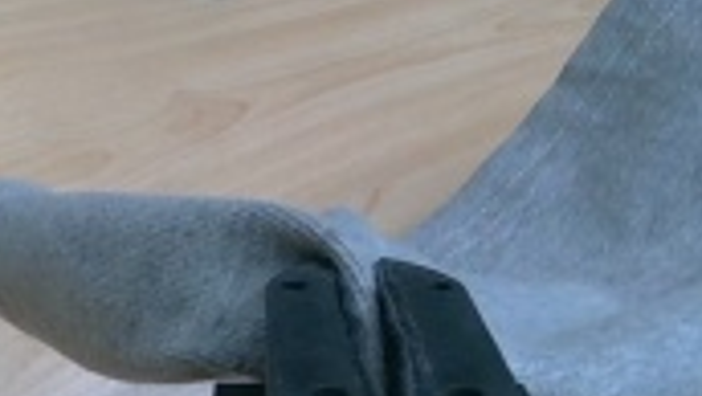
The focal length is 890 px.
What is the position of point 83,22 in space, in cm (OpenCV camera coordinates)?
(-11.0, -7.2, 36.3)

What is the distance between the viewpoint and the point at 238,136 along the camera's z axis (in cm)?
34.5

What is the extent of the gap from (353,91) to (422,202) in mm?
66

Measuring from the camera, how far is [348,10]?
1.448ft

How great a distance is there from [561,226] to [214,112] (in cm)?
18.7

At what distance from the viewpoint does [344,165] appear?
0.356 m

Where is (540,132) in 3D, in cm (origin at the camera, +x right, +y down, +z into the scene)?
(4.4, -1.5, 21.8)

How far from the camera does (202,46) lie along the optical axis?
1.243 feet

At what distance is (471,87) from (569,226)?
0.238m

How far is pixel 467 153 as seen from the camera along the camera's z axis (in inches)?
15.35

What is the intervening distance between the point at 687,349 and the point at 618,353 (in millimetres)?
15

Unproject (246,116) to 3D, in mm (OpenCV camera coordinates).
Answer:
(-42, -32, 355)

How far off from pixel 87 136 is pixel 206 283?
0.749 ft

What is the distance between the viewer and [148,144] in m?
0.324

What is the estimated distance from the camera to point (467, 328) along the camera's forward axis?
0.301 ft

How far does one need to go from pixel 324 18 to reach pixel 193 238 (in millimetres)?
335

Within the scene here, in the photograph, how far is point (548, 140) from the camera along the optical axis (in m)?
0.216

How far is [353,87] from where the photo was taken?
1.298 ft
